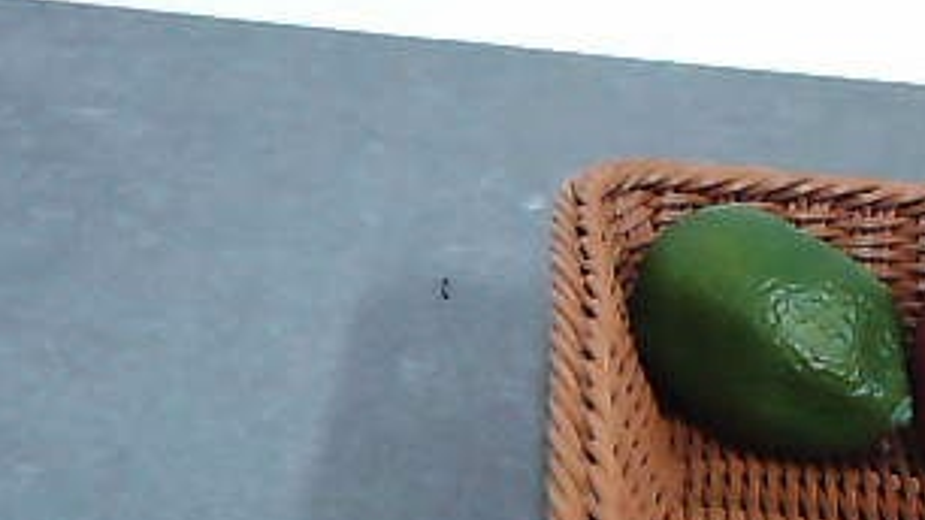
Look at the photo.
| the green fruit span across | 0.081 metres |
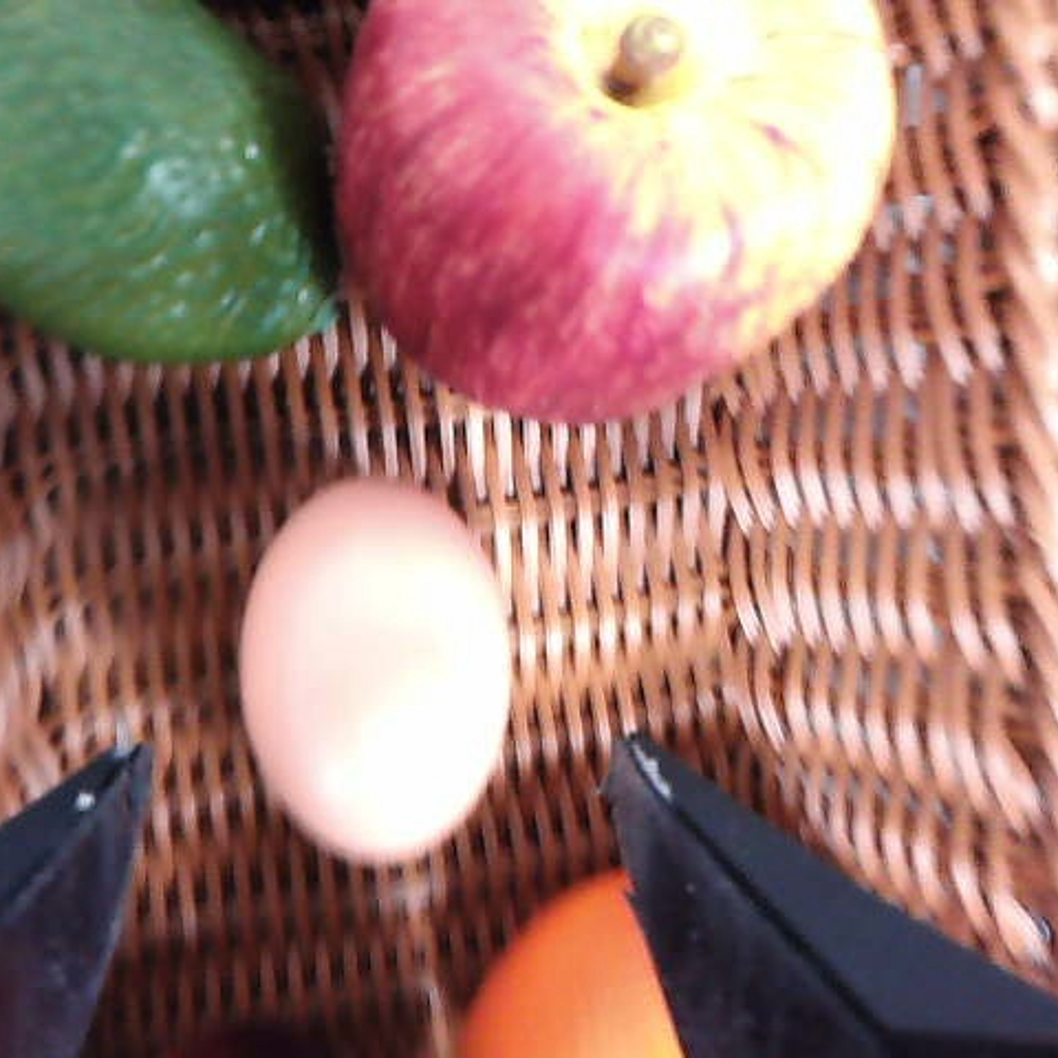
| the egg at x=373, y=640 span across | 0.042 metres |
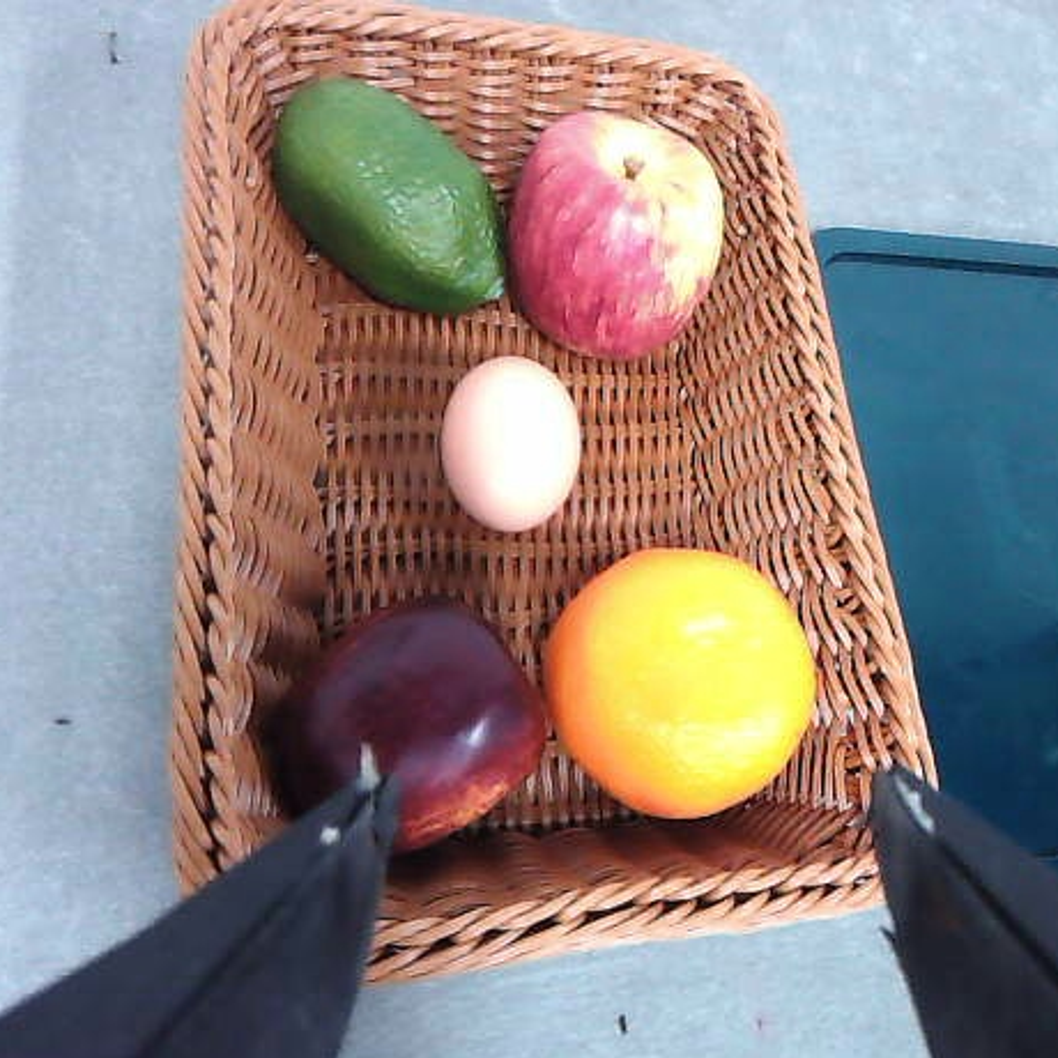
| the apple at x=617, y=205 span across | 0.067 metres |
